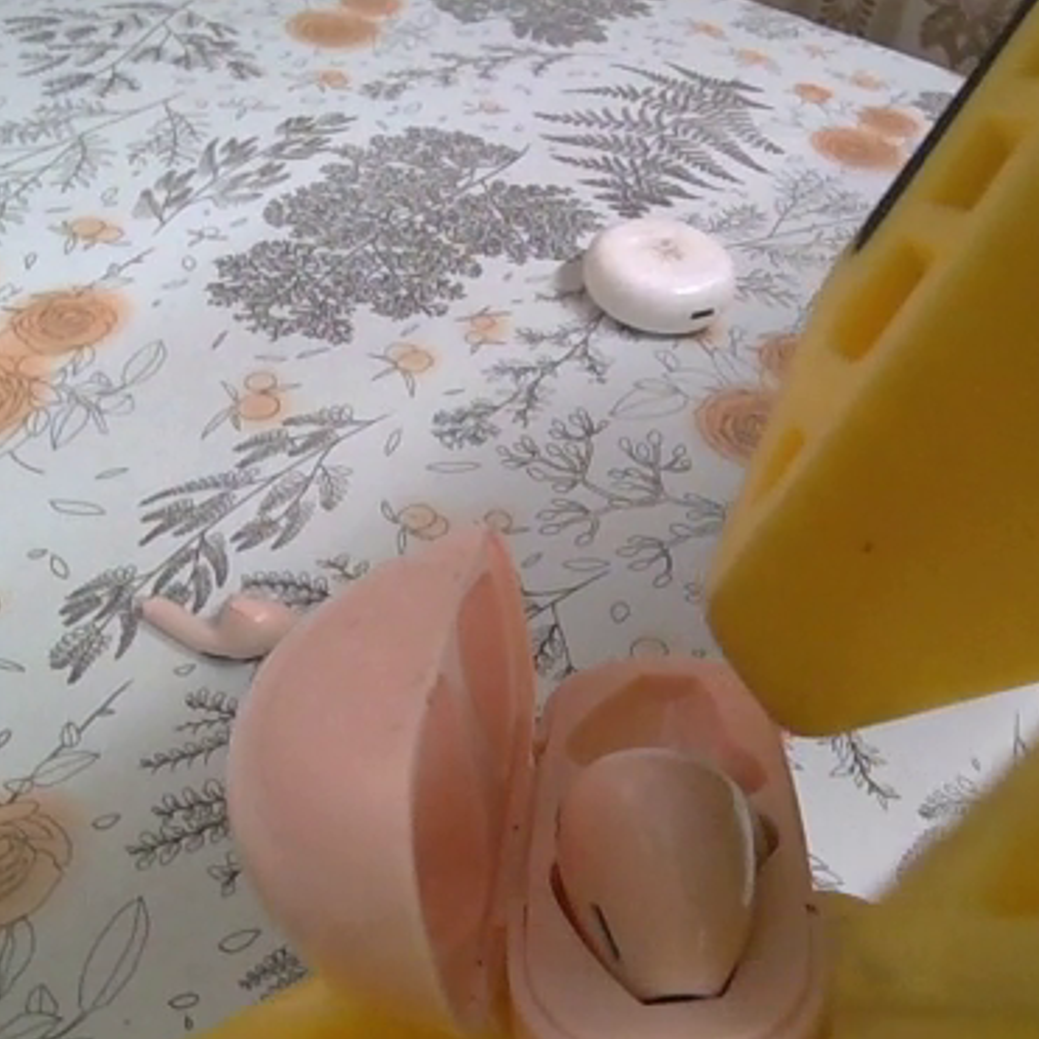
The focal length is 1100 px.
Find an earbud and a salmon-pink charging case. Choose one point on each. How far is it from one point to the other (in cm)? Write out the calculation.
Earbud: pixel (662, 835), depth ≈ 6.7 cm
Salmon-pink charging case: pixel (399, 782), depth ≈ 6.1 cm
Difference across the image ≈ 1.6 cm
Depth difference = 6.7 - 6.1 = 0.6 cm
Straight-line distance = sqrt(difference across the image^2 + depth difference^2) = sqrt(1.6^2 + 0.6^2) = 1.7 cm
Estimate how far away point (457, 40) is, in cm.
49.6
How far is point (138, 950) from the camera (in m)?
0.191
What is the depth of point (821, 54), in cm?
55.6
